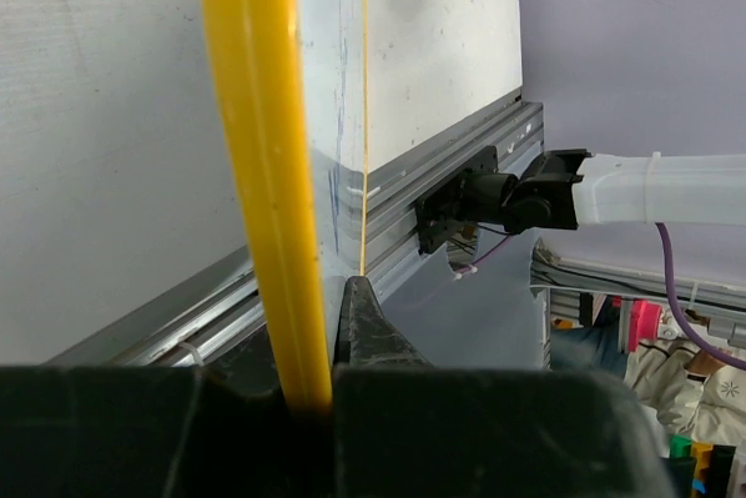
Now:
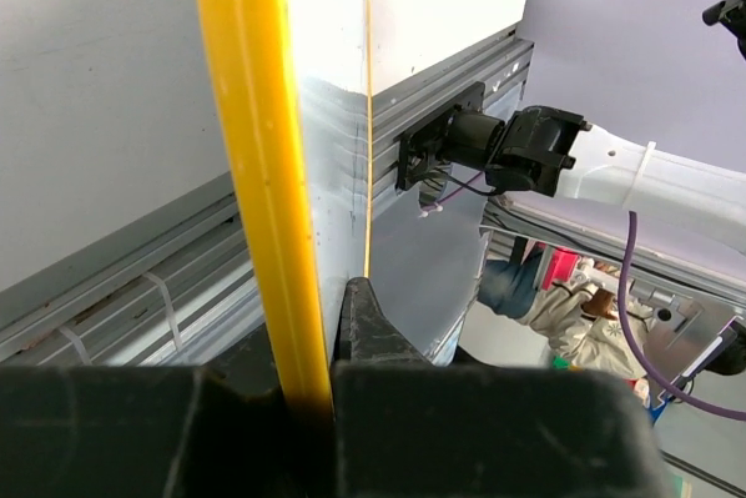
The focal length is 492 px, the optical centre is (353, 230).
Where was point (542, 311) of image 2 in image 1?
[639, 378]
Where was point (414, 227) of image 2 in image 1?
[450, 291]
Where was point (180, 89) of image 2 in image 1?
[191, 180]
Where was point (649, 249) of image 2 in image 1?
[716, 282]
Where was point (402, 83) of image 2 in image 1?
[406, 154]
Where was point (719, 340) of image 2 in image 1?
out of view
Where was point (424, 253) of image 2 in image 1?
[470, 317]
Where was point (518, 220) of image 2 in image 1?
[570, 274]
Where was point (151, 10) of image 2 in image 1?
[160, 122]
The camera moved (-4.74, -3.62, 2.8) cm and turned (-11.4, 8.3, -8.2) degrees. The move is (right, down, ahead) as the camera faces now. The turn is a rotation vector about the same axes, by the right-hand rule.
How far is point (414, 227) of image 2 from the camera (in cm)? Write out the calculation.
Match in image 1: (450, 291)
Lens distortion: small
With the camera's turn undone = (450, 291) rotated by (11.4, -8.3, 8.2) degrees = (375, 201)
Shift in x = 375 - 414 = -39 px
Pixels from centre = 375 - 353 = 22 px
Depth = (focal length * move right - pixels from centre * move ahead) / shift = (492 * (-4.74) - 22 * 2.8) / (-39) = (-2332.08 - 61.6) / (-39) = -2393.68 / (-39) = 61.4 cm
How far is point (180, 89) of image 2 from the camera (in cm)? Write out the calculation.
Match in image 1: (191, 180)
Lens distortion: small
With the camera's turn undone = (191, 180) rotated by (11.4, -8.3, 8.2) degrees = (115, 40)
Shift in x = 115 - 180 = -65 px
Pixels from centre = 115 - 353 = -238 px
Depth = (focal length * move right - pixels from centre * move ahead) / shift = (492 * (-4.74) - (-238) * 2.8) / (-65) = (-2332.08 - (-666.4)) / (-65) = -1665.68 / (-65) = 25.6 cm
